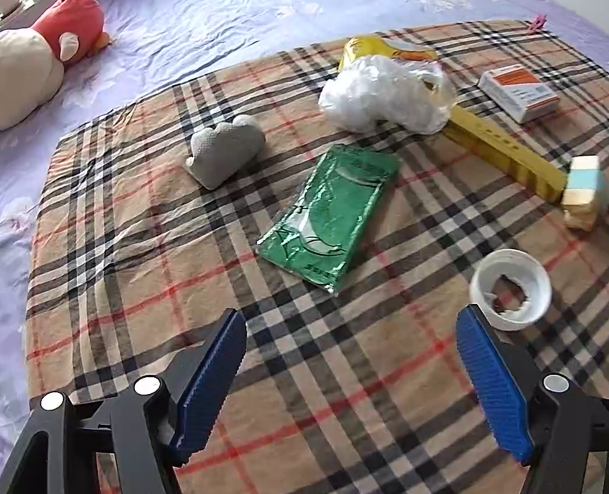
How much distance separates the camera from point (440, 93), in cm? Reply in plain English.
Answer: Somewhere near 18.9 cm.
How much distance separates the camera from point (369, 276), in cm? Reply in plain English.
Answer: Somewhere near 16.8 cm.
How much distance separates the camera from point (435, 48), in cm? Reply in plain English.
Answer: Somewhere near 28.1 cm.
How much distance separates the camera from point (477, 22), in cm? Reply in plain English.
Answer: Somewhere near 31.6 cm.
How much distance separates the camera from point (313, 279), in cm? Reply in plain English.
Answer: Somewhere near 16.8 cm.
